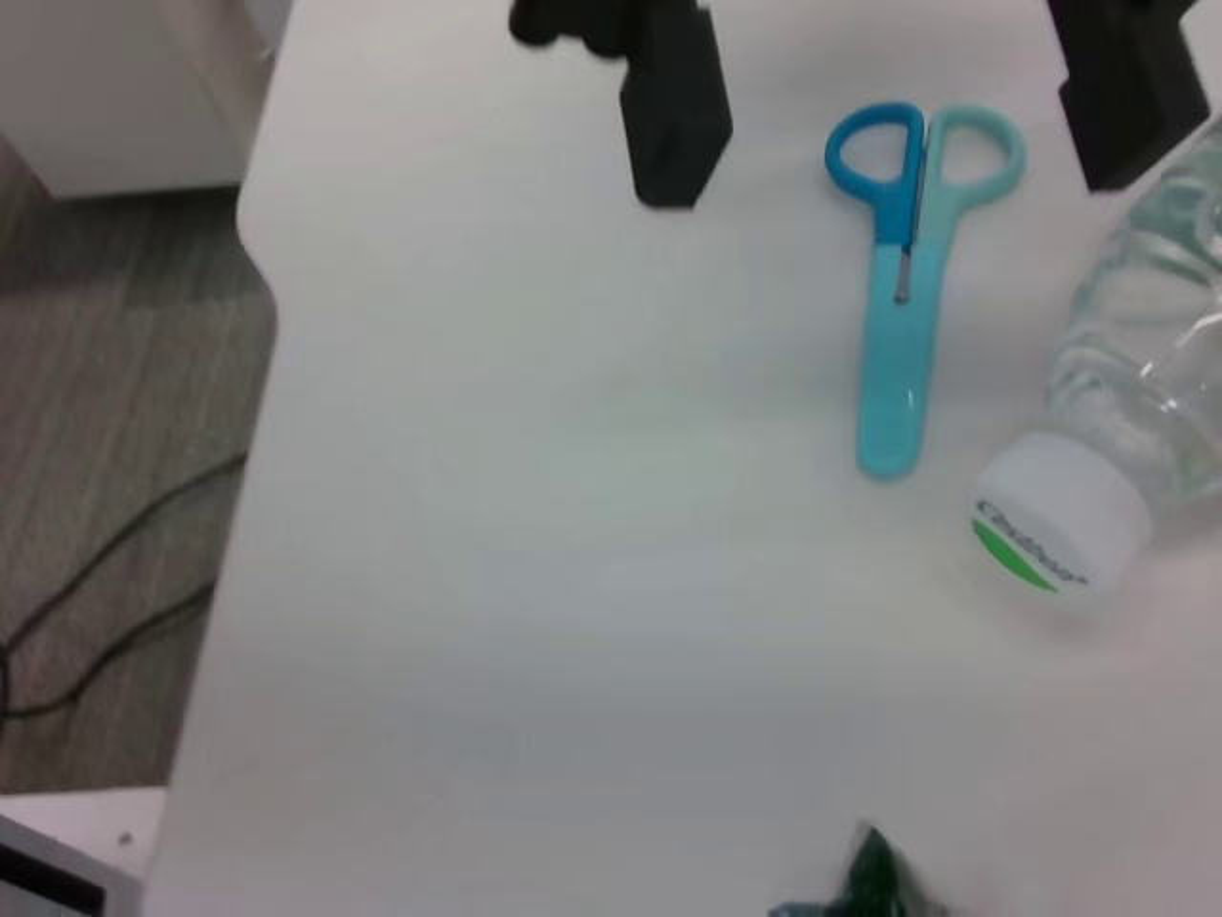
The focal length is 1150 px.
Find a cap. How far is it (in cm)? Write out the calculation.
Pixel: (1062, 520)
Endpoints: (1011, 570), (1106, 460)
Apparent size = √((1106 - 1011)² + (570 - 460)²) = 145 px
Real size ≈ 2.9 cm
Distance from the camera = focal length × real size / apparent size = 1150 × 2.9 / 145 = 23.0 cm
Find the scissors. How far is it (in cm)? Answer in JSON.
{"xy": [919, 205], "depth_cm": 30.7}
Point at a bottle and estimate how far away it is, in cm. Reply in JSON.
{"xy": [1127, 444], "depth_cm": 21.5}
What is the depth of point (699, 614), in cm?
26.1
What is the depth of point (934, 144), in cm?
31.9
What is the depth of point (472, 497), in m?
0.291
